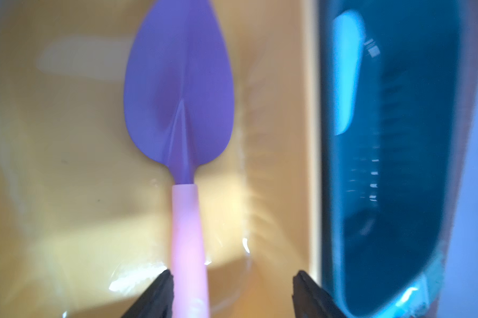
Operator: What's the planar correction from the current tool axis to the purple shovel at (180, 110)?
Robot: 0.033m left, 0.066m up.
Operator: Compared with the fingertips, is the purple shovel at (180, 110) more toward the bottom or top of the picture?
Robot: Top.
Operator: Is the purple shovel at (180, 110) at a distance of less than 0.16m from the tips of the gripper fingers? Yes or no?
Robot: Yes.
